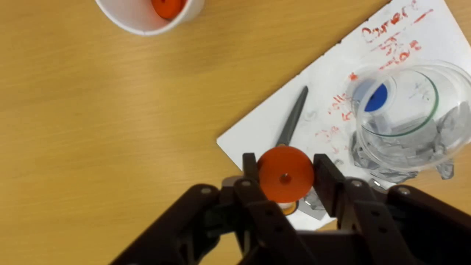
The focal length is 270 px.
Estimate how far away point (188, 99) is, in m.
0.356
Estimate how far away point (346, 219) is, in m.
0.115
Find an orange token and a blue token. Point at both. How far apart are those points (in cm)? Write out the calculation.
Orange token: pixel (285, 163), depth ≈ 16.0 cm
Blue token: pixel (376, 98), depth ≈ 31.5 cm
Offset across the image ≈ 14.7 cm
Depth offset = 31.5 - 16.0 = 15.5 cm
Distance = √(offset across the image² + depth offset²) = √(14.7² + 15.5²) = 21.4 cm
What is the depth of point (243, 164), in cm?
15.1
